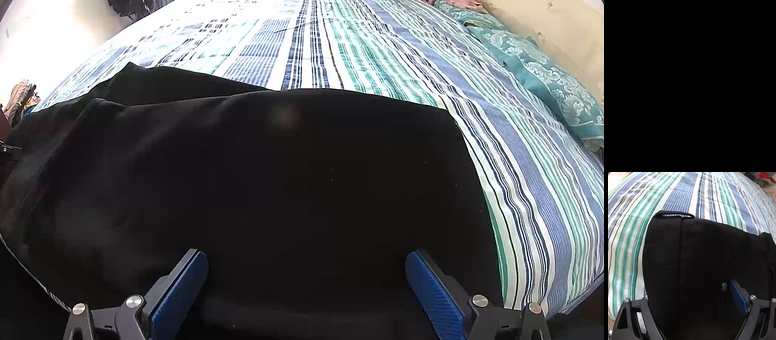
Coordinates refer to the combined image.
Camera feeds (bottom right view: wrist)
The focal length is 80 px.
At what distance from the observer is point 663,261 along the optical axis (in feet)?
0.232

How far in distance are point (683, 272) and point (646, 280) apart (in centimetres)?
3.6

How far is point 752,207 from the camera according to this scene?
0.248 m

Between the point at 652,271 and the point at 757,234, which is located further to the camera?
the point at 757,234

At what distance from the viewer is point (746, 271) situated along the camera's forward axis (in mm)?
108

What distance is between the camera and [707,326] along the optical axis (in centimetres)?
7.4

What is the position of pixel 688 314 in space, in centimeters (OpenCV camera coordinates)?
(-0.5, 6.0, 7.1)

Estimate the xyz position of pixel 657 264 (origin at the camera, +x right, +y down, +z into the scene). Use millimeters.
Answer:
(-31, 7, 69)

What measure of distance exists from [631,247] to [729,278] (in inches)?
5.62

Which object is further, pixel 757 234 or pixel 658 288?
pixel 757 234

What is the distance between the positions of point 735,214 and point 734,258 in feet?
0.515

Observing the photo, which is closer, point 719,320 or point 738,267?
point 719,320

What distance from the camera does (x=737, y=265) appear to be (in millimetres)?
102

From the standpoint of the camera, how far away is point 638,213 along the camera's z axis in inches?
4.53

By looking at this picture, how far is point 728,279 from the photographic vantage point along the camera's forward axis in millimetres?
94

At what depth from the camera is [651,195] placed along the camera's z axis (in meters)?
0.134

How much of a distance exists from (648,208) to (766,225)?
0.445 m
